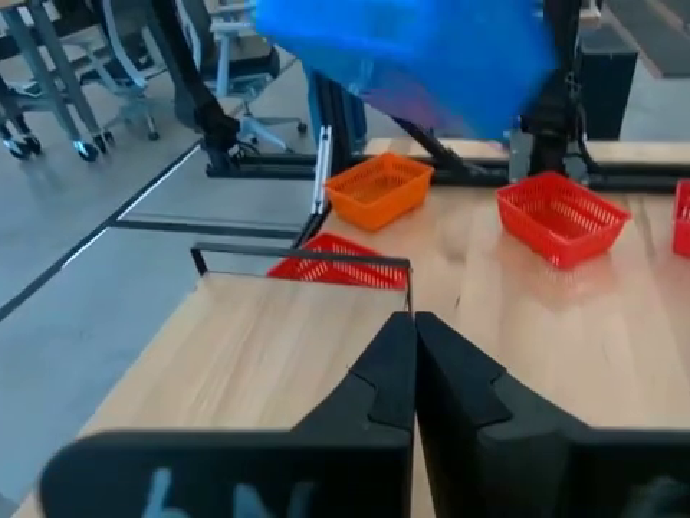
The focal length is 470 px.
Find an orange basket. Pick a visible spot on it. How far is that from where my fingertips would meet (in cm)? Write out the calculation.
Where the fingertips would meet: at (416, 338), depth ≈ 10.9 cm
Orange basket: at (391, 174), depth ≈ 80.4 cm
Ahead = object depth - fingertip depth = 80.4 - 10.9 = 69.5 cm
Right of the fingertips ≈ 2.5 cm
Down from the fingertips ≈ -16.1 cm
Distance = sqrt(ahead^2 + right^2 + down^2) = sqrt(69.5^2 + 2.5^2 + (-16.1)^2) = 71.4 cm
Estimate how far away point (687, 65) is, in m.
3.179
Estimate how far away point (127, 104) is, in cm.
338.2
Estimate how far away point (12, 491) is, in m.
1.332
